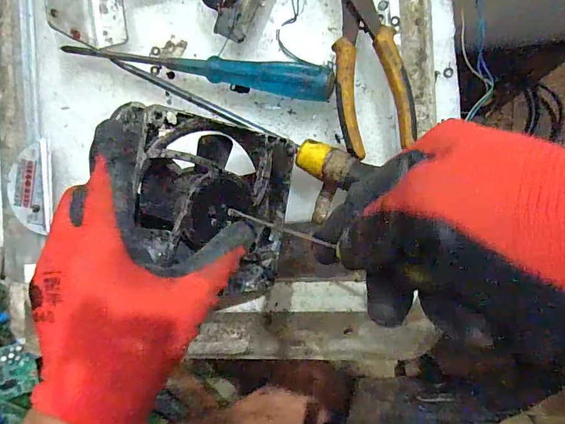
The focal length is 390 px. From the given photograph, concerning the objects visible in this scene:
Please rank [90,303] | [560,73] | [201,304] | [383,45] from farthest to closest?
[560,73]
[383,45]
[201,304]
[90,303]

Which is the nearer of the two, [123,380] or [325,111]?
[123,380]

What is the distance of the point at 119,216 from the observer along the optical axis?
0.703 ft

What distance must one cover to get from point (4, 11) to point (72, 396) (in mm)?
369

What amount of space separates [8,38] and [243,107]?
0.24 meters

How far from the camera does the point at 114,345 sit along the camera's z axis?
0.668 ft

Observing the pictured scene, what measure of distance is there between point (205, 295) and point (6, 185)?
27.0cm

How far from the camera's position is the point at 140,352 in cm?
21.2

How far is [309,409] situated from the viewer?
52.7 cm

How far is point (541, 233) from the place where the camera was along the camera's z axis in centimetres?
11.4

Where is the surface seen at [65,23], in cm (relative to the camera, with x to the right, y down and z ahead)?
(-17.6, -15.4, 32.3)

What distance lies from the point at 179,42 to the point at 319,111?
0.14m

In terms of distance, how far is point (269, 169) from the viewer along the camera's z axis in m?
0.29

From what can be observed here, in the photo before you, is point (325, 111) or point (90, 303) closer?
point (90, 303)

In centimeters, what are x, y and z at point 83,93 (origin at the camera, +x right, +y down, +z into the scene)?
(-18.5, -11.2, 37.4)

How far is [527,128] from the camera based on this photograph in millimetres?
521

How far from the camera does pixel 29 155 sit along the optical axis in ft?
1.24

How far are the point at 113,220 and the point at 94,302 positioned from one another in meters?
0.04

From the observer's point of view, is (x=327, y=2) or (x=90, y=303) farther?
(x=327, y=2)

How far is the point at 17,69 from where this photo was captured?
1.254 ft

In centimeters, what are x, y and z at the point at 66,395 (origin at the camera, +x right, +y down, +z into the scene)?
(-10.4, 8.9, 20.1)

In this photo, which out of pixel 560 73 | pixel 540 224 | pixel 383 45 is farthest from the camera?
pixel 560 73

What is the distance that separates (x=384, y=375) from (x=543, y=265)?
0.56m
